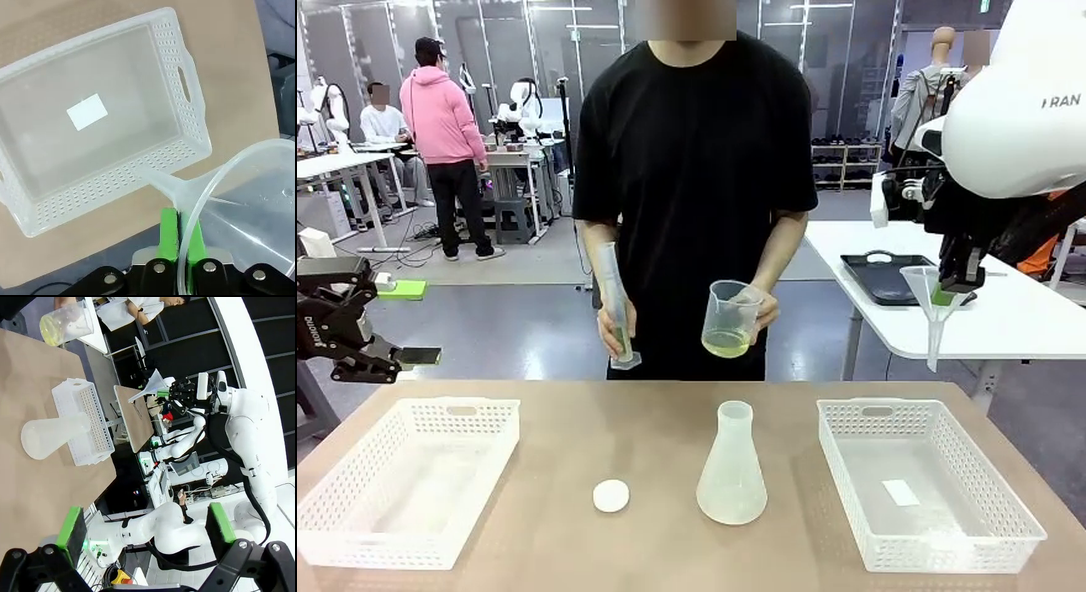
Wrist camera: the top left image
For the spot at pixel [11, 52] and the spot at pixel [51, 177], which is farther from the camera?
The spot at pixel [51, 177].
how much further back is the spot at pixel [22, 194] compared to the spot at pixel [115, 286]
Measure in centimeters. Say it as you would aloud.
Thirty-four centimetres.
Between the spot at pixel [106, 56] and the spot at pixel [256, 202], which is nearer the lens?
The spot at pixel [256, 202].
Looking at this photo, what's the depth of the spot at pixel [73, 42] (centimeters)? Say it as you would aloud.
Thirty-four centimetres.
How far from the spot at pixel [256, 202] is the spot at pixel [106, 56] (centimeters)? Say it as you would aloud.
Thirty-two centimetres.
